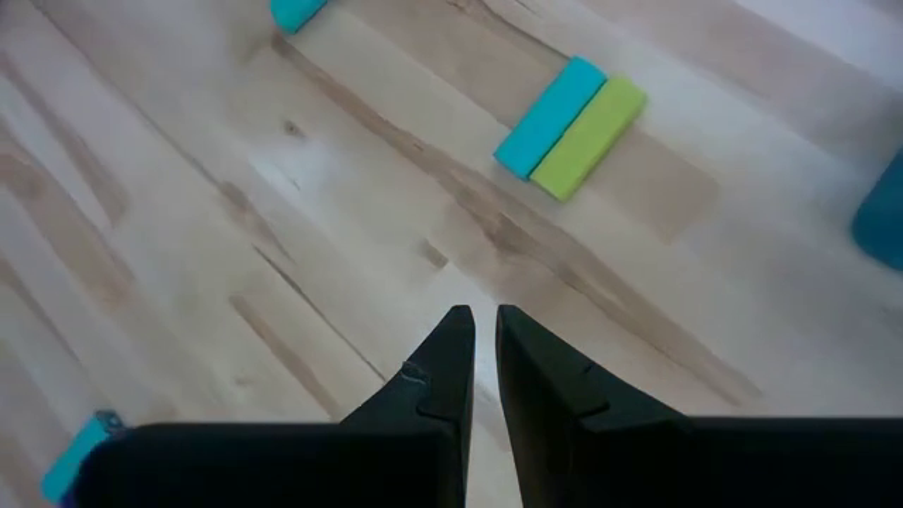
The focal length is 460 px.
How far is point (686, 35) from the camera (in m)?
0.27
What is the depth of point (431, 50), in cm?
31.0
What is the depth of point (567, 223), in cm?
27.4
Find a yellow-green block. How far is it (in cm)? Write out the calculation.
Pixel: (613, 107)
Opposite edges: (546, 190), (633, 84)
Apparent size = √((633 − 546)² + (190 − 84)²) = 137 px
Real size ≈ 7.6 cm
Distance from the camera = focal length × real size ÷ apparent size = 460 × 7.6 ÷ 137 = 25.5 cm
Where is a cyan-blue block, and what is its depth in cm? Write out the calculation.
Pixel: (562, 100)
Opposite edges: (508, 168), (592, 65)
Apparent size = √((592 − 508)² + (168 − 65)²) = 133 px
Real size ≈ 7.6 cm
Distance from the camera = focal length × real size ÷ apparent size = 460 × 7.6 ÷ 133 = 26.3 cm
